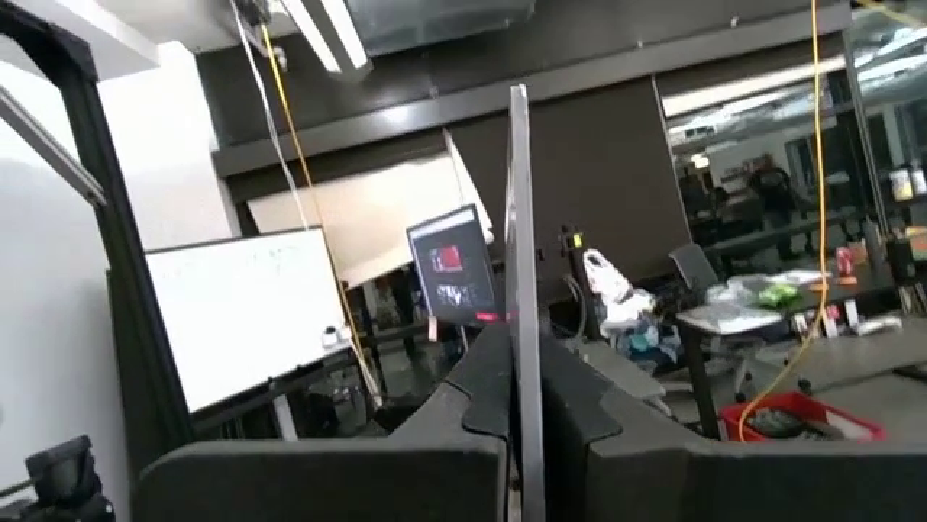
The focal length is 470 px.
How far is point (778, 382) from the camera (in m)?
2.785
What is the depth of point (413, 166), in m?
3.245
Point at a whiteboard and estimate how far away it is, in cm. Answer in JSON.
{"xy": [238, 326], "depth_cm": 249.4}
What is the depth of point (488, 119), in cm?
324.3
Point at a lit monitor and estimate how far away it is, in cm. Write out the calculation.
Location: (452, 268)
Endpoints: (439, 216), (471, 325)
Apparent span = sqrt((471 - 439)**2 + (325 - 216)**2) = 114 px
True span ~ 30.5 cm
Depth = focal length * true span / apparent span = 470 * 30.5 / 114 = 125.7 cm
